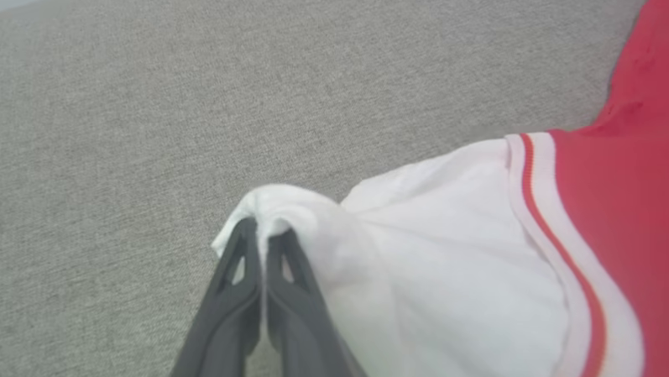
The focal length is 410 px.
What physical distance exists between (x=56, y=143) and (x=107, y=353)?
0.404 feet

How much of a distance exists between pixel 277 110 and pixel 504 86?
0.376 feet

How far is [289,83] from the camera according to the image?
22.4cm

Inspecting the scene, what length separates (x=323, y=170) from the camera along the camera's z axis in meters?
0.187

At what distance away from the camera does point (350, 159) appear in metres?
0.191

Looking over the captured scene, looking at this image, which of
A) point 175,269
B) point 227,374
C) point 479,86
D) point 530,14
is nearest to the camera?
point 227,374

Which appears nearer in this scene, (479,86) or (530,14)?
(479,86)

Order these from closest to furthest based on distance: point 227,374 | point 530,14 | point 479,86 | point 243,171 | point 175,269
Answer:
point 227,374
point 175,269
point 243,171
point 479,86
point 530,14

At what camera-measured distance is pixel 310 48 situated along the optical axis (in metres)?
0.243

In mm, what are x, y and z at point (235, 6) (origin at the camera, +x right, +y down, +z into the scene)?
(-68, -126, 280)

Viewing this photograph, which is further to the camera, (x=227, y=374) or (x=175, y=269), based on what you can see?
(x=175, y=269)

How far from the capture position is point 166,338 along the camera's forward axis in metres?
0.142

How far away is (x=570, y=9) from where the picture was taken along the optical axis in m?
0.262

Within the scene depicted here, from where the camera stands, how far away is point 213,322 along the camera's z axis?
0.235ft

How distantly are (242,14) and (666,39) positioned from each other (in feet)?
0.798

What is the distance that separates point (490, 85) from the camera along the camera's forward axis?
0.723ft

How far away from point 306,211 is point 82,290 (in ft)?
0.376

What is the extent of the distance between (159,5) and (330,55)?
0.495ft

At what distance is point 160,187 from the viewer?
18.1cm

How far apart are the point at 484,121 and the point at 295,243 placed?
0.147m

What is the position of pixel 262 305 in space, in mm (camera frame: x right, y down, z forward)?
(-15, 24, 83)

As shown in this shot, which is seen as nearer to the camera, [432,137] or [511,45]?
[432,137]

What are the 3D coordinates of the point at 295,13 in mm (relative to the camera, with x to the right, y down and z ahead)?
(-26, -114, 269)
